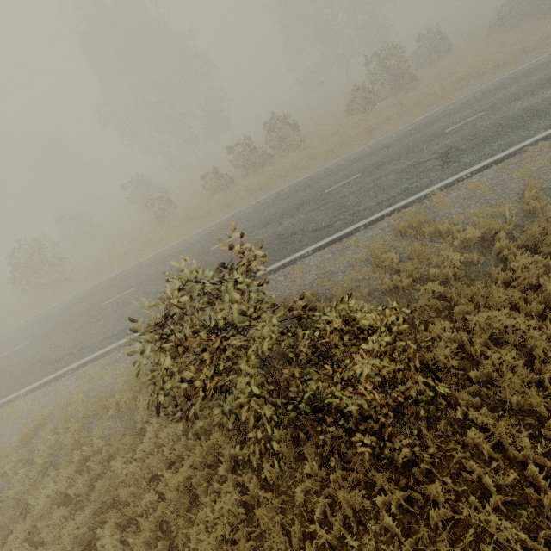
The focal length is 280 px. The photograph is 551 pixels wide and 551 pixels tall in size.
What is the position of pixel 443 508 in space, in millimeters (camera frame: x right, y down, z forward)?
(2327, 3219, 3809)

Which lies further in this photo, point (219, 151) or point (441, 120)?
point (219, 151)

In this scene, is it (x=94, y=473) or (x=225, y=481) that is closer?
(x=225, y=481)

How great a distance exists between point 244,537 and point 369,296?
537 cm

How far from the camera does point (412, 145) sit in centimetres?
1244

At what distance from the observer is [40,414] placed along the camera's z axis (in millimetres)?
8641

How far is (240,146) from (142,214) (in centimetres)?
1152

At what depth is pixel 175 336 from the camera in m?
3.89

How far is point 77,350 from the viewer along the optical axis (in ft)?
35.4

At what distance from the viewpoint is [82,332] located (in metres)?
11.7

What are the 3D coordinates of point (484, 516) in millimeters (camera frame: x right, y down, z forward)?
(2498, 2890, 3297)

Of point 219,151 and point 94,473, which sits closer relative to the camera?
point 94,473

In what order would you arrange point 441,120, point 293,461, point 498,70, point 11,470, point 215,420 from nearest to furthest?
point 215,420, point 293,461, point 11,470, point 441,120, point 498,70

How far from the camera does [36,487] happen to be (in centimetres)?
663

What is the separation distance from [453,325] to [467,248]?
7.83 feet

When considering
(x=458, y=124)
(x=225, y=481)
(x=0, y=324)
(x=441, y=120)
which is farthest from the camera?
(x=0, y=324)

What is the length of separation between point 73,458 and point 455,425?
27.9 ft

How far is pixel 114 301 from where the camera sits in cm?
1279

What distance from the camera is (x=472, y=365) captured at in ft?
16.5
